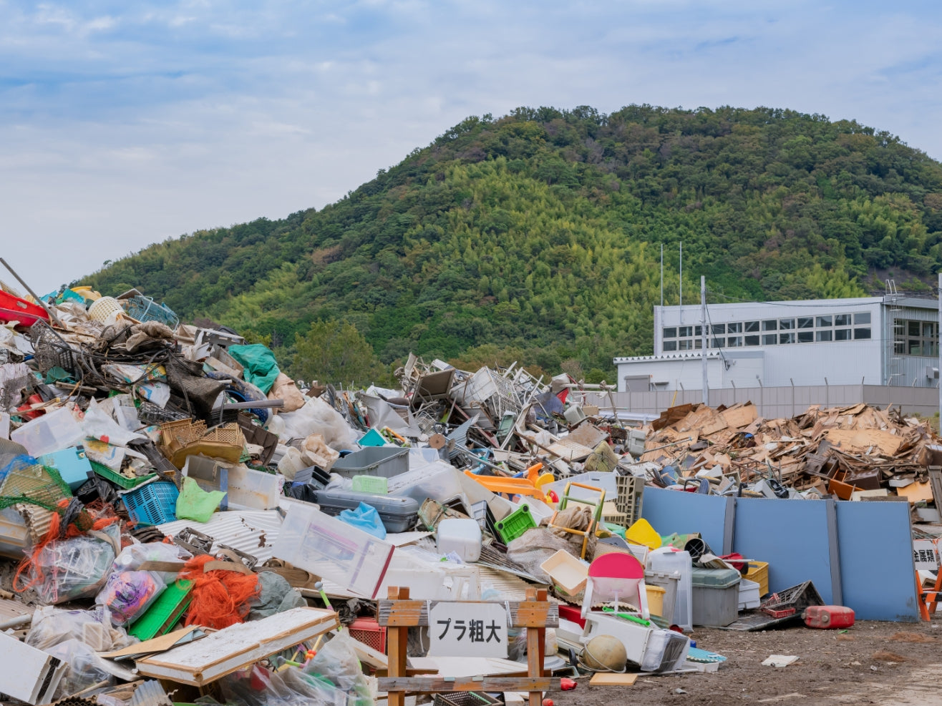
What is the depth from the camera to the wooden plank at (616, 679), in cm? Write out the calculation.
Edges: (590, 679), (637, 678)
Physical size across the view ≈ 33.8 cm
Size in the image = sqrt((637 - 590)^2 + (679 - 678)^2) = 47 px
Focal length ≈ 1090 px
Distance = focal length * physical size / size in the image = 1090 * 33.8 / 47 = 783.9 cm
